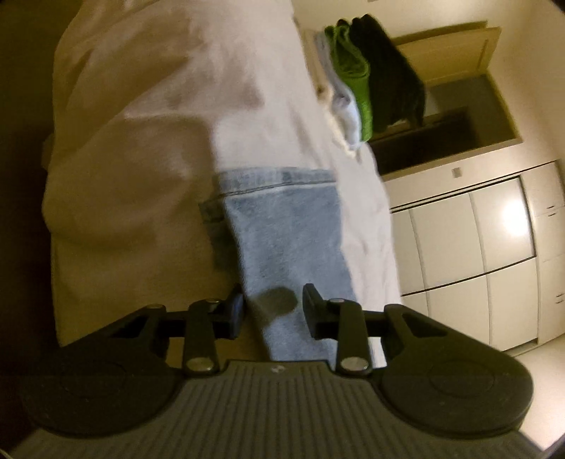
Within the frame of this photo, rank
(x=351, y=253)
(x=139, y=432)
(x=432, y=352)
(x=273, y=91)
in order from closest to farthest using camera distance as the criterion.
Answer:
(x=139, y=432)
(x=432, y=352)
(x=273, y=91)
(x=351, y=253)

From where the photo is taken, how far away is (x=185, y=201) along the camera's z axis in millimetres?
164

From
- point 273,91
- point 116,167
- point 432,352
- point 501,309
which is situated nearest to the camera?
point 432,352

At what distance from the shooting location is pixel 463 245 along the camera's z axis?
2.017 m

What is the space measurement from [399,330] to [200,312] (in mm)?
71

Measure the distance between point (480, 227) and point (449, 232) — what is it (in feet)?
1.106

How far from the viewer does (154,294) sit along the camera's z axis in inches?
6.50

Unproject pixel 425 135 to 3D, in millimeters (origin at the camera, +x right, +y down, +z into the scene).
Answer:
(2003, -1306, 3067)

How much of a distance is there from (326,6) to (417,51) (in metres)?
0.858

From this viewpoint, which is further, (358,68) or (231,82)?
(358,68)

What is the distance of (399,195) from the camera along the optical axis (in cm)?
224.8

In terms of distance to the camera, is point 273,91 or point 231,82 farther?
point 273,91

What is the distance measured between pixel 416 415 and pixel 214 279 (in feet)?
0.454

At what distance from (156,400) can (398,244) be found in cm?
250.5

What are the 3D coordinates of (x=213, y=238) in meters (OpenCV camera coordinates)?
(-0.039, 0.004, 0.161)

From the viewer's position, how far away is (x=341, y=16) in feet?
4.046

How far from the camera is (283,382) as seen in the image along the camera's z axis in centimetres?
5.8

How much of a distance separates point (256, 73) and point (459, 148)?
366.0 centimetres

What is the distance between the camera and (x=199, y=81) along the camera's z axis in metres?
0.181

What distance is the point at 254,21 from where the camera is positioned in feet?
0.795

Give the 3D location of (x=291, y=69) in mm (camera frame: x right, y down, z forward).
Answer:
(18, -215, 310)

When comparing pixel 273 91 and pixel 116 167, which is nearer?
pixel 116 167

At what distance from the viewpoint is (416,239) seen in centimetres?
221.1
